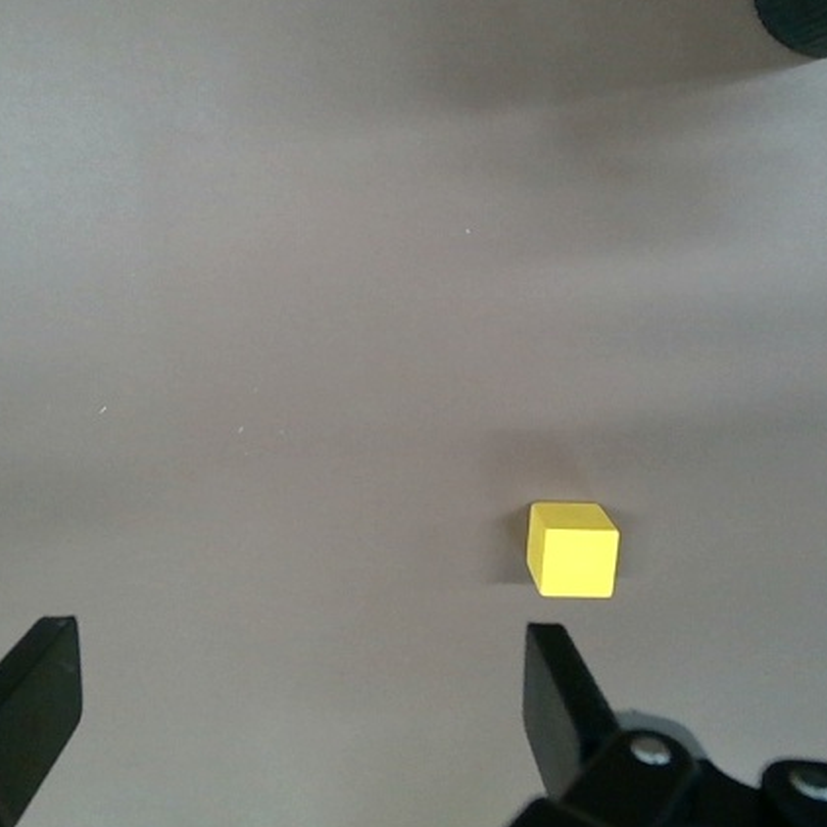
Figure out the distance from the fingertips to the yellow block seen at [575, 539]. 0.374 meters
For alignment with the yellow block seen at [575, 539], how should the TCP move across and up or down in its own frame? 0.156 meters to the right; 0.094 meters down
